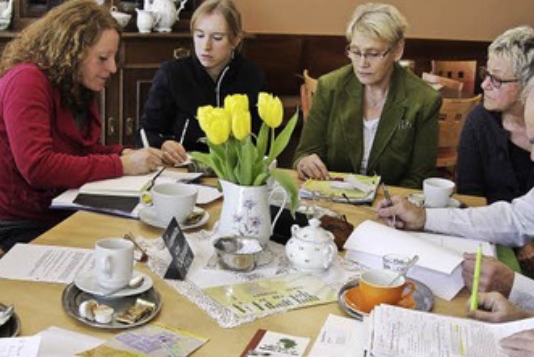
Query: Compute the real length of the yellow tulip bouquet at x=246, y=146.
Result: 23 centimetres
